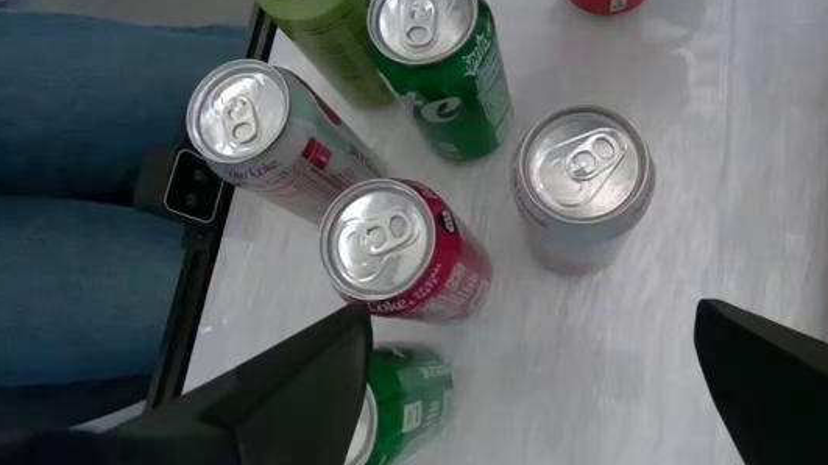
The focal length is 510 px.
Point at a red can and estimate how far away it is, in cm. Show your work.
Position in the image: (403, 253)
Opposite edges: (406, 180), (406, 317)
Size in pixels = 317 - 180 = 137 px
True size ≈ 6.2 cm
Depth = focal length × true size / size in pixels = 510 × 6.2 / 137 = 23.1 cm
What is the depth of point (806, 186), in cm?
32.3
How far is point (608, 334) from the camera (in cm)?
32.1
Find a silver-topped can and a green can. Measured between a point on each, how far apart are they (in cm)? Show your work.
Silver-topped can: at (582, 166), depth ≈ 21.9 cm
Green can: at (434, 35), depth ≈ 24.1 cm
Difference across the image ≈ 9.4 cm
Depth difference = 24.1 - 21.9 = 2.2 cm
Distance = √(difference across the image² + depth difference²) = √(9.4² + 2.2²) = 9.7 cm
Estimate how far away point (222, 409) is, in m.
0.063
